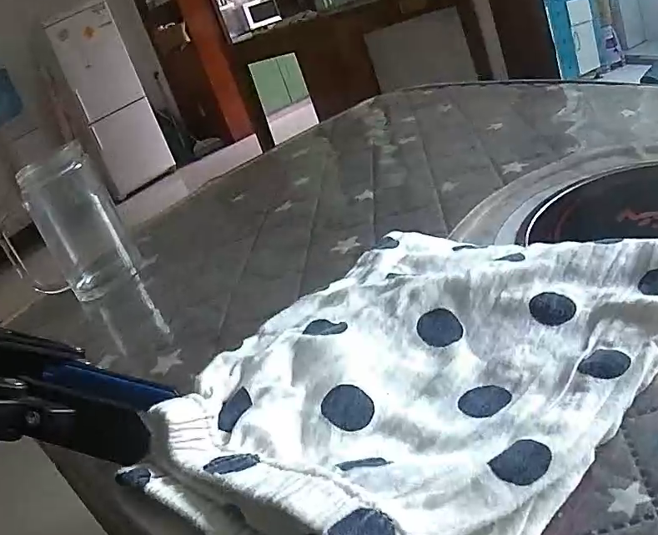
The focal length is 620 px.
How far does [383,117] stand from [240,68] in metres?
2.074

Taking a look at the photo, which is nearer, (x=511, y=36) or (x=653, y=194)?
(x=653, y=194)

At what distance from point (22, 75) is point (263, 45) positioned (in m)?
2.466

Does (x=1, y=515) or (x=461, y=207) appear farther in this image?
(x=1, y=515)

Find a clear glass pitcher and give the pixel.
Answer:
[75, 223]

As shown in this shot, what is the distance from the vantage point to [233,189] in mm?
747

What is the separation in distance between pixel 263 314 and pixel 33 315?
1.146ft

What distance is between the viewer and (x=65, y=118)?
13.364 feet

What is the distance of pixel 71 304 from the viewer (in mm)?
600

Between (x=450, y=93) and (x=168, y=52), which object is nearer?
(x=450, y=93)

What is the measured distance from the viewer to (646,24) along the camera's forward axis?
357.2cm

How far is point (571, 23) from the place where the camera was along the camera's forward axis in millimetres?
2995

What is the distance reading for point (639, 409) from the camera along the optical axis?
0.231 metres

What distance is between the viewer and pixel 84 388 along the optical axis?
0.660 ft

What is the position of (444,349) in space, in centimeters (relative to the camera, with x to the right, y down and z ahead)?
(5.0, 3.5, 26.6)

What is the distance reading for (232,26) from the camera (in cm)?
449.2

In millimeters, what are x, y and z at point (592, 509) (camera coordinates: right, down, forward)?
(96, 84, 197)

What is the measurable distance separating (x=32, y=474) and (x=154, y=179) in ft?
9.455
